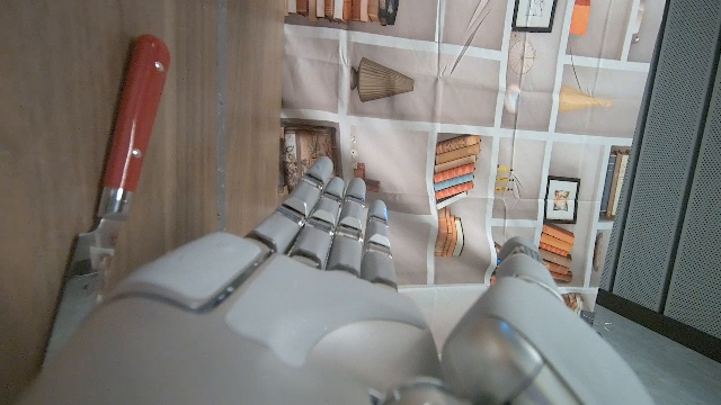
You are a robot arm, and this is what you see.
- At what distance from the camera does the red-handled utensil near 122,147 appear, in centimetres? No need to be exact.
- 14 centimetres
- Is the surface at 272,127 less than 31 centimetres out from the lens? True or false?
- false
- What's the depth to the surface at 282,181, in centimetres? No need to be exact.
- 53 centimetres
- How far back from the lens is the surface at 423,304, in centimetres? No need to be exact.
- 64 centimetres
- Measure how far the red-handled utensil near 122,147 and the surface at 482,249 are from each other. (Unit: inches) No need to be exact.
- 26 inches
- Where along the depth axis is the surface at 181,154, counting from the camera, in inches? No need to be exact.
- 8 inches
